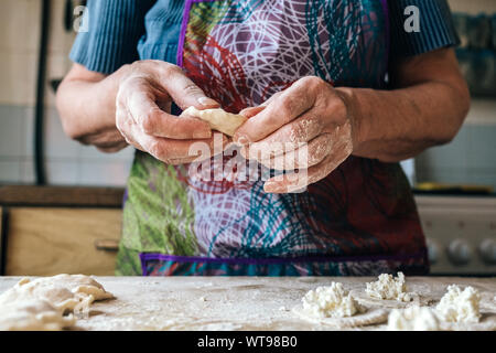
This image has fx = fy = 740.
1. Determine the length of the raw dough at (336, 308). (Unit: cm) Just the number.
7.9
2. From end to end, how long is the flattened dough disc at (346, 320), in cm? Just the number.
8.0
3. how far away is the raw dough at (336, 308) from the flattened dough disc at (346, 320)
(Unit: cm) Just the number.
1.7
